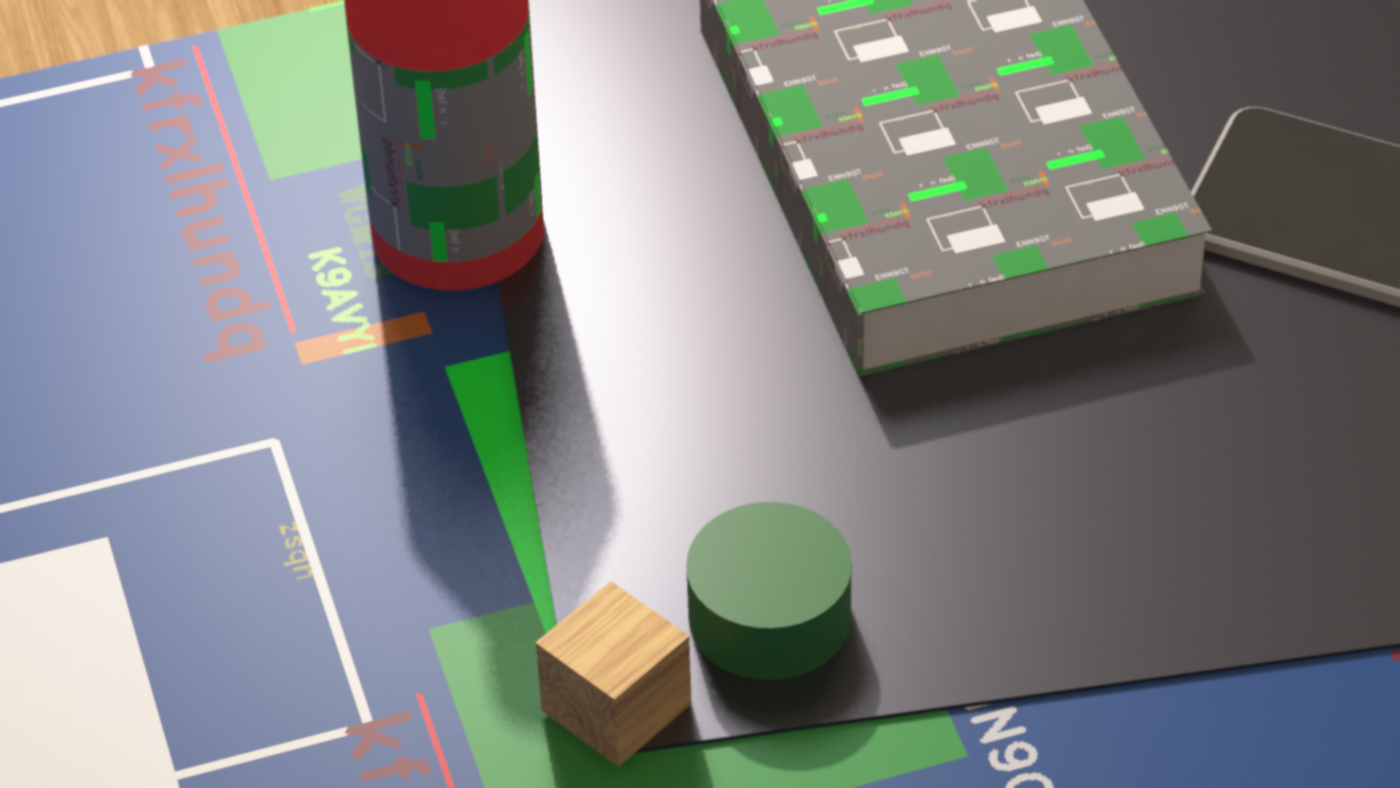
The distance from the camera to the surface at x=817, y=202 is 1.45 metres.
Between the surface at x=817, y=202 and the cube located at x=614, y=673, the distance is 0.23 metres.
The real-world distance between the cap located at x=769, y=590 and the surface at x=495, y=762 is approximately 0.11 metres.
The cap located at x=769, y=590 lies at roughly 1.33 metres from the camera.
From the lens, the cube located at x=614, y=673 is about 1.30 metres away.
Along the camera's viewing axis, the surface at x=1055, y=303 is 1.44 metres out.
